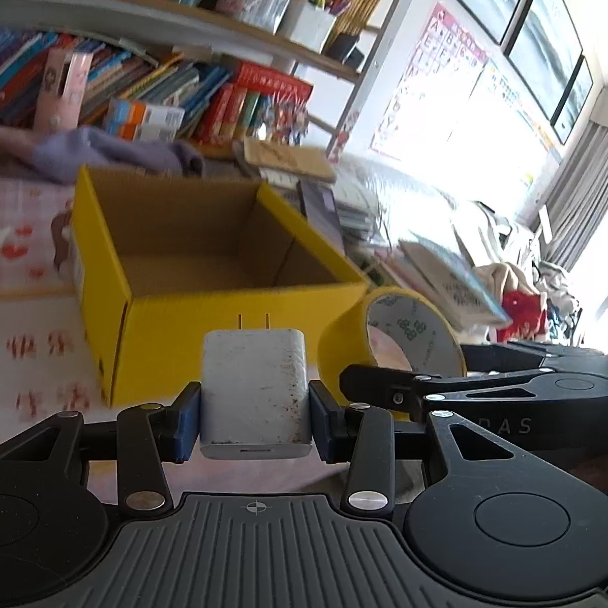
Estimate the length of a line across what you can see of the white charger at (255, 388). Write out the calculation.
True size ≈ 5.0 cm
Edges: (255, 329), (255, 460)
Size in the image = 460 - 329 = 131 px
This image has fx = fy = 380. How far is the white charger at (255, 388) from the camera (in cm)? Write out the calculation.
Depth = focal length · true size / size in the image = 380 · 5.0 / 131 = 14.5 cm
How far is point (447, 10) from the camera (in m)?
1.013
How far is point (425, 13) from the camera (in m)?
1.001
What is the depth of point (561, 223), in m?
2.635
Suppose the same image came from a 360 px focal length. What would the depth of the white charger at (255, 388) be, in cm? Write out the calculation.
Depth = focal length · true size / size in the image = 360 · 5.0 / 131 = 13.7 cm
